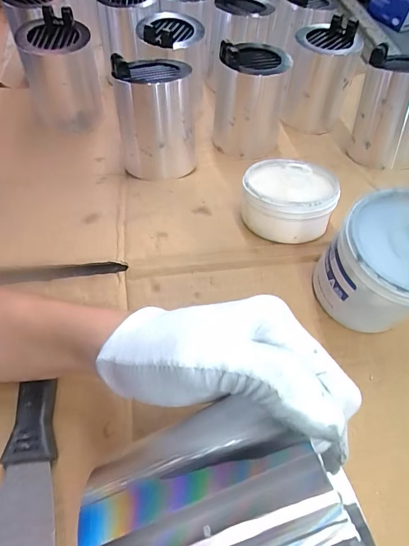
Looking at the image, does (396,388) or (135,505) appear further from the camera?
(396,388)

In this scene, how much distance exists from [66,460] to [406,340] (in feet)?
0.872

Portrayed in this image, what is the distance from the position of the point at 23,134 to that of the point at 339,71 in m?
0.438

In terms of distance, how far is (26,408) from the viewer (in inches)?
9.24

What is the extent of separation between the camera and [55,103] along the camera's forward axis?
483 mm

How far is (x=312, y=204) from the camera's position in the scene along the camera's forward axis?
0.977 feet

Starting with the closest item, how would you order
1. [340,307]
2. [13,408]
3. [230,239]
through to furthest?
[13,408] < [340,307] < [230,239]

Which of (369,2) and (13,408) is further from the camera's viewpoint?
(369,2)

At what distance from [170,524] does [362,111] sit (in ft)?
1.535

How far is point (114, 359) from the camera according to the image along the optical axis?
174 millimetres

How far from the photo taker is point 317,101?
0.509 metres

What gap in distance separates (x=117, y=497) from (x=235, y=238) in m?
0.223

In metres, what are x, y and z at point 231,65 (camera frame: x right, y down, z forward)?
(0.031, -0.235, 0.412)

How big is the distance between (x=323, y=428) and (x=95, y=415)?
0.173 meters

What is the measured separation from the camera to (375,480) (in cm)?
23.7

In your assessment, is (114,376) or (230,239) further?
(230,239)

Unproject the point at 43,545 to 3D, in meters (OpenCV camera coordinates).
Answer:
(-0.090, 0.152, 0.204)

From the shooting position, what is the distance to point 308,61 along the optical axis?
47.4 centimetres

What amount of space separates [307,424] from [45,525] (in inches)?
6.88

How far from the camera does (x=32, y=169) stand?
0.474m

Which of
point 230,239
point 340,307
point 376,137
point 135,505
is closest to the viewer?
point 135,505

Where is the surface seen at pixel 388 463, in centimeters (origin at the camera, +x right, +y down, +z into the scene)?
(12.3, 12.8, 24.4)

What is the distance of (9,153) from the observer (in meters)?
0.492
